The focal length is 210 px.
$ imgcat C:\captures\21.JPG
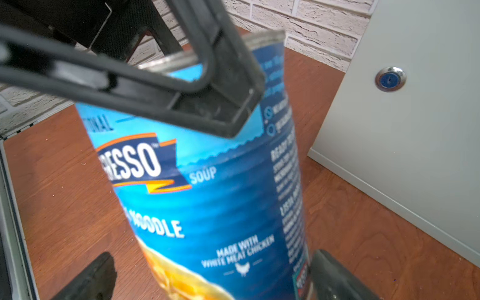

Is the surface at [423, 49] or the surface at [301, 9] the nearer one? the surface at [423, 49]
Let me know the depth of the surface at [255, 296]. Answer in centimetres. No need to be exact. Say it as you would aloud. seven centimetres
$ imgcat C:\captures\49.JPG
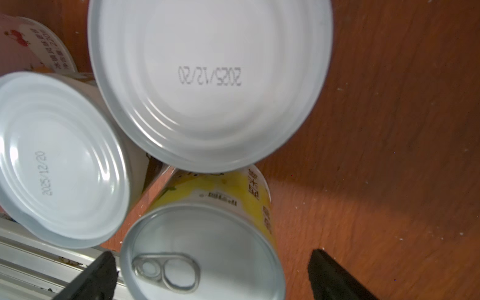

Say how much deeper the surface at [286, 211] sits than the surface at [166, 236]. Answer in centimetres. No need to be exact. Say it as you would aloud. six centimetres
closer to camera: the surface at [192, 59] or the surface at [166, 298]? the surface at [192, 59]
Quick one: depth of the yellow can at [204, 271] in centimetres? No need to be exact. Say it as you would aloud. nine centimetres
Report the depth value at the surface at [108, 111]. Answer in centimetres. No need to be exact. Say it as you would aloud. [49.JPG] seven centimetres
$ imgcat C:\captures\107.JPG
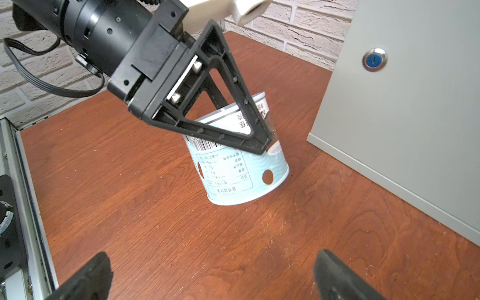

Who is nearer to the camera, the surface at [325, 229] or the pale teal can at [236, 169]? the pale teal can at [236, 169]
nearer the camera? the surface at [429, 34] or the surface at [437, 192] the surface at [429, 34]
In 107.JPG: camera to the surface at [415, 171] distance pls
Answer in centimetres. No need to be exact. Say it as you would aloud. thirty-three centimetres
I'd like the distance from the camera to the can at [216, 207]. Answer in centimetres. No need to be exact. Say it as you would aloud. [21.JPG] six centimetres
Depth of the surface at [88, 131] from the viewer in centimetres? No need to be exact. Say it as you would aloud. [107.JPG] forty-three centimetres
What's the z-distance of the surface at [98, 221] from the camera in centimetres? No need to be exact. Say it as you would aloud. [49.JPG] nine centimetres
